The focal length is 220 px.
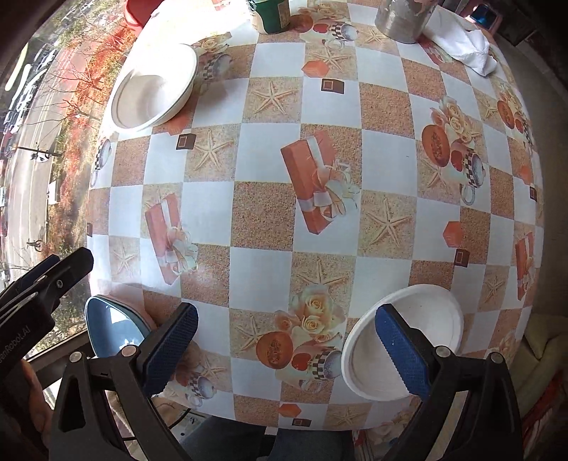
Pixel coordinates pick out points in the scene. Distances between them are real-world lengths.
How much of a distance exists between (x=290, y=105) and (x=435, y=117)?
0.20 m

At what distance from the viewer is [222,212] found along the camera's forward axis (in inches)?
9.05

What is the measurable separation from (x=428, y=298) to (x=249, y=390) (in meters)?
0.25

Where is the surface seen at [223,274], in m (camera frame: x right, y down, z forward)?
(-0.067, 0.040, 0.233)

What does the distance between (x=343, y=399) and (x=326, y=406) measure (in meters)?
0.03

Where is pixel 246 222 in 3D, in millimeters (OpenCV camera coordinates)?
(-39, -17, 228)

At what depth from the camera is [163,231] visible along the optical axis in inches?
9.30

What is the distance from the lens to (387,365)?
0.21m

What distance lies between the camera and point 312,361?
23.0cm

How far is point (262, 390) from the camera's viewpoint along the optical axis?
0.24 m

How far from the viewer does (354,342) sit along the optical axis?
0.591 feet

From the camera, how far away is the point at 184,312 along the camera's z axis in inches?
3.68

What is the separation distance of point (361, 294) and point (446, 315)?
0.12 metres

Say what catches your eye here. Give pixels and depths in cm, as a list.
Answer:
- table [262,209]: 22.6 cm

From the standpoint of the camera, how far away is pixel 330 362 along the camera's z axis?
0.23 m
